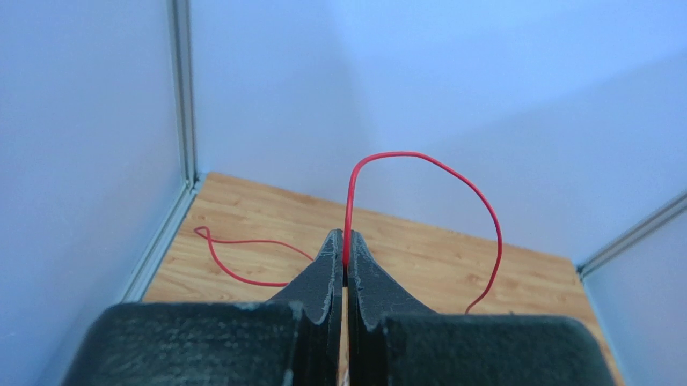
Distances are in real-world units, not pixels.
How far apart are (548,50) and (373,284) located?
71.3 centimetres

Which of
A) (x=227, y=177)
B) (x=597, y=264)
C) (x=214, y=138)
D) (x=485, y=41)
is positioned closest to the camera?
(x=485, y=41)

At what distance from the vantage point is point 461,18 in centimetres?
60.3

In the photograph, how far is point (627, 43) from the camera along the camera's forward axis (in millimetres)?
612

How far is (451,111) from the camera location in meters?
0.738

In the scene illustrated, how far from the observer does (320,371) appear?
2.24 inches

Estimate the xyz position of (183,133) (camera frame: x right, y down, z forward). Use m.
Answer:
(-0.382, -0.147, 0.803)

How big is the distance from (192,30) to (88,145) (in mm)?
303

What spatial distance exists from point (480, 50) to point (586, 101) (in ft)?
0.840

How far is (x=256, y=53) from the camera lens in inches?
26.67

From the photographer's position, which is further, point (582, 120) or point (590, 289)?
point (590, 289)

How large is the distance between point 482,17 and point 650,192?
650 mm

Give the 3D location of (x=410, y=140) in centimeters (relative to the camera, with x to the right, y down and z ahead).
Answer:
(14.2, -12.9, 80.0)

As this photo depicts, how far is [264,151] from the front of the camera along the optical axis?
856 millimetres

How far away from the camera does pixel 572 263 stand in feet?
3.482

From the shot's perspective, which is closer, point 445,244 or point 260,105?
point 260,105

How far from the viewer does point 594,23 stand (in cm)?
59.3

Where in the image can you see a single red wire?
(401,153)
